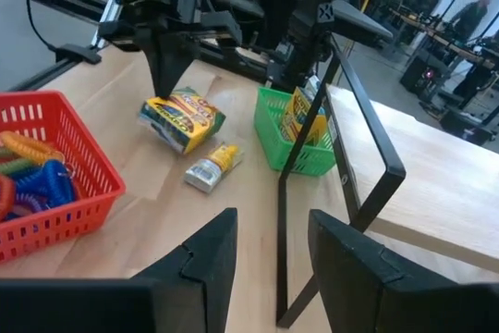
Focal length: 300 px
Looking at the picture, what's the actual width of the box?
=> 7.5 centimetres.
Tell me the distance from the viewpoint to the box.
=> 36.6 centimetres.
